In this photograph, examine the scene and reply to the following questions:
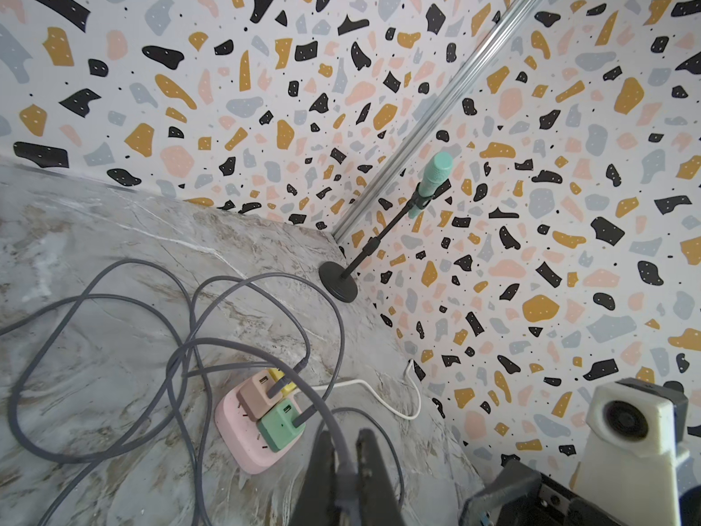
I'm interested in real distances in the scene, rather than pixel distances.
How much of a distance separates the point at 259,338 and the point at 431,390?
48.5 cm

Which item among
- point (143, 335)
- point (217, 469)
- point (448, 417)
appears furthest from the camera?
point (448, 417)

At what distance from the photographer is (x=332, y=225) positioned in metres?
0.934

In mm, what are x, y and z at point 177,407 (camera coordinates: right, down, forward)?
(-201, 157, 339)

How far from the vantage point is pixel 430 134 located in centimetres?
80.3

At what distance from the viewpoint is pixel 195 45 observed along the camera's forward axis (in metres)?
0.445

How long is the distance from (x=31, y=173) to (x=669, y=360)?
1028 mm

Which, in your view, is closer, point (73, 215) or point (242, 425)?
point (242, 425)

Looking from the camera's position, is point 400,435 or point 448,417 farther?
point 448,417

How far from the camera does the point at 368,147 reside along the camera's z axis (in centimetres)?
78.3

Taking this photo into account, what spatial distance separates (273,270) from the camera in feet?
2.031

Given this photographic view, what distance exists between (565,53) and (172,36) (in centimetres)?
72.5

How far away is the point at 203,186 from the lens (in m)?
0.609

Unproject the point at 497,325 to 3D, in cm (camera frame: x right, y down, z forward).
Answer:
(32.9, 13.4, 68.3)

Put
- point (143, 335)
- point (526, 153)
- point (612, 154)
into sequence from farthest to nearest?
point (526, 153)
point (612, 154)
point (143, 335)

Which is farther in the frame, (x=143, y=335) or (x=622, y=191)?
(x=622, y=191)

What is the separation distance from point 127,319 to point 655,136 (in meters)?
0.883

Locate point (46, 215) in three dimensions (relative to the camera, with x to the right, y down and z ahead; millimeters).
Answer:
(-396, -58, 384)

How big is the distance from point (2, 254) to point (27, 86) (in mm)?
209

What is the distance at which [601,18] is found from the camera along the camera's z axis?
2.020 ft

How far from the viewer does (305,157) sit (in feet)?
2.288

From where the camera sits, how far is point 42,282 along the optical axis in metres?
0.332

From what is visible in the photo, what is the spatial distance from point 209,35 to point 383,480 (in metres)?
0.562
